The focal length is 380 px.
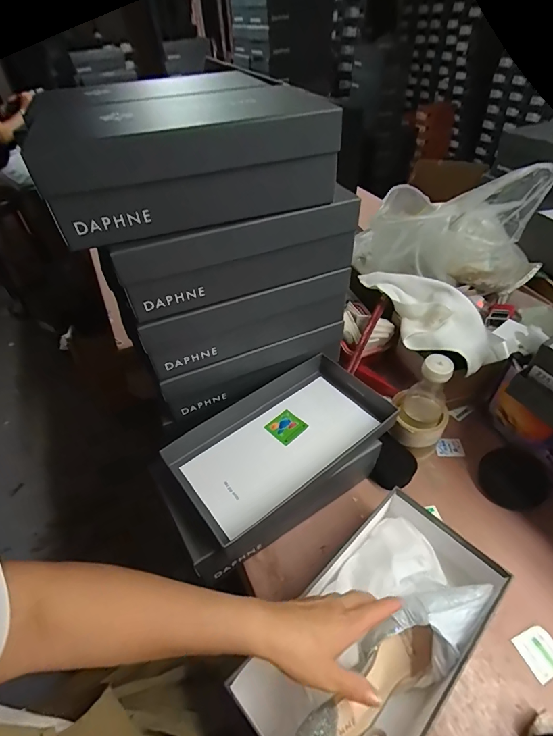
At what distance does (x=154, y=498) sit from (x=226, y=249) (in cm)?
130.1

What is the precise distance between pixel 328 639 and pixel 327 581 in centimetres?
14.7

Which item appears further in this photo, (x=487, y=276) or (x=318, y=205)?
(x=487, y=276)

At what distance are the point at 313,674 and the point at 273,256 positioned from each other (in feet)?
1.410

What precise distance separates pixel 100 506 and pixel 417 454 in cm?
126.8

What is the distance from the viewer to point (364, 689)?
1.144 ft

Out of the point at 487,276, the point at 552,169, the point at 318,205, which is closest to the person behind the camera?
the point at 318,205

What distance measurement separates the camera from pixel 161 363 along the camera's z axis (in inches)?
19.91

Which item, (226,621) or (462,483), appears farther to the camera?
(462,483)

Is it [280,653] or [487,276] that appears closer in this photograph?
[280,653]

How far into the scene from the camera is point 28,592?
0.296 meters

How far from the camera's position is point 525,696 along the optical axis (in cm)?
41.9

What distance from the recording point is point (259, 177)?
1.320 feet

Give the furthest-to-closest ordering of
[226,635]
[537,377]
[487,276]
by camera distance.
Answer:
[487,276] > [537,377] > [226,635]

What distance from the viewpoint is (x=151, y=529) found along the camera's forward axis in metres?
1.487

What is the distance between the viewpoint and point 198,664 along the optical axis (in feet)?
1.466

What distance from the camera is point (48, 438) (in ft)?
5.177

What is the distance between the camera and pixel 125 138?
0.344m

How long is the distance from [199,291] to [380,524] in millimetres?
402

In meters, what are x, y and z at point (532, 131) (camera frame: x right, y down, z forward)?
(0.617, -0.571, 0.911)

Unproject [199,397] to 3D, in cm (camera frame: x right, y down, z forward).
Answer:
(-11.7, 4.5, 57.5)

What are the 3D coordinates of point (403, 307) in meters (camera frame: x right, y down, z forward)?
(0.243, -0.116, 0.725)

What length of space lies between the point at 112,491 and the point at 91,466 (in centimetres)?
12.6
